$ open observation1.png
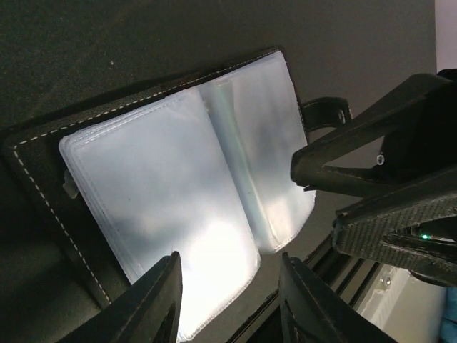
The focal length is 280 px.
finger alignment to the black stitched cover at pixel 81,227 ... Left 5.4 cm; up 1.0 cm
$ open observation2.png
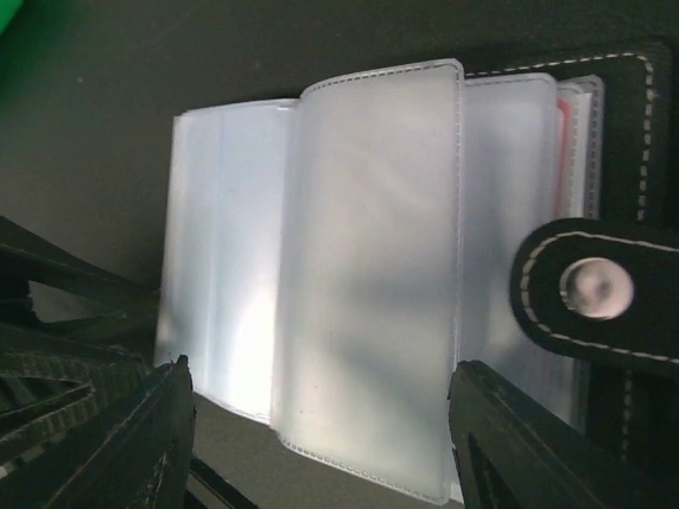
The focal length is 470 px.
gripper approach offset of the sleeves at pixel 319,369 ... 2.0 cm
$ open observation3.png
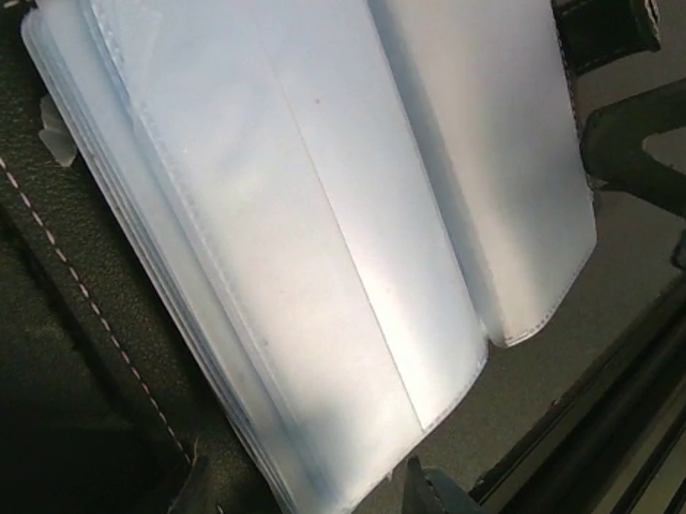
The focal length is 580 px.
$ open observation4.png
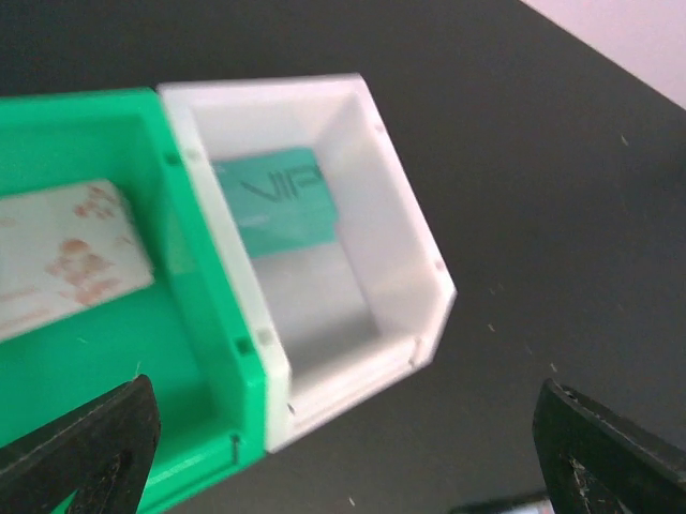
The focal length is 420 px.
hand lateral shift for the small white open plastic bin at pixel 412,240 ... Right 3.7 cm
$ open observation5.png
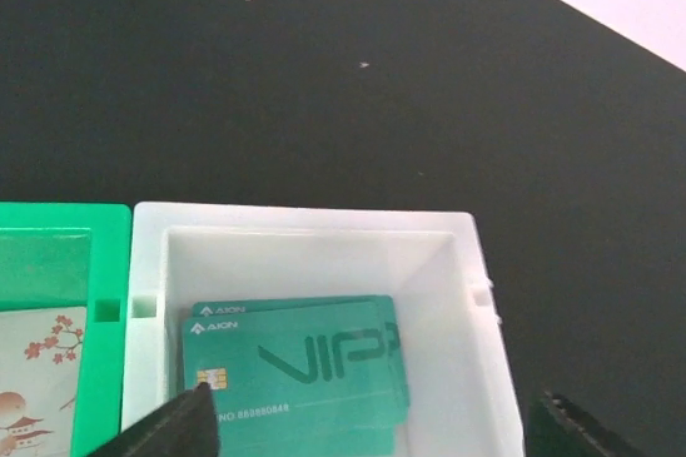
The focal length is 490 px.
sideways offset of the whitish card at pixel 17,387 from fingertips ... Left 13.1 cm
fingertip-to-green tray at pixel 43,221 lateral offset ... Left 9.8 cm
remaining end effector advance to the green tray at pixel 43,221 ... 6.0 cm
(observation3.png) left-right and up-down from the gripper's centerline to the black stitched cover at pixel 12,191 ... Left 4.0 cm; up 5.1 cm
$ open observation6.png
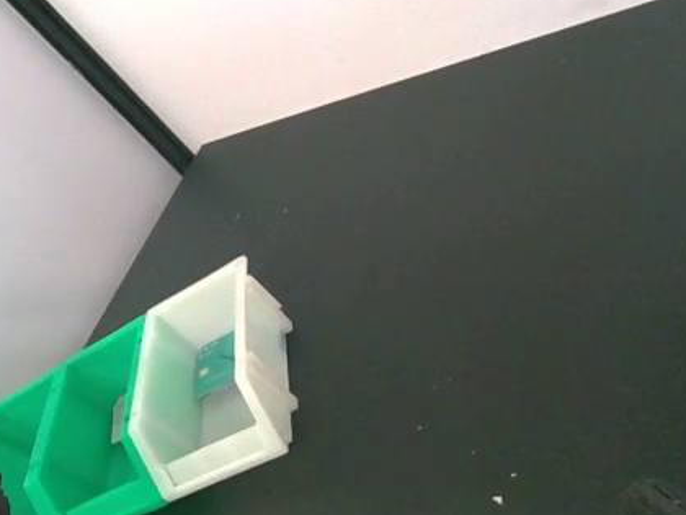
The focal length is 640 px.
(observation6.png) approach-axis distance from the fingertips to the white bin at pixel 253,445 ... 31.6 cm
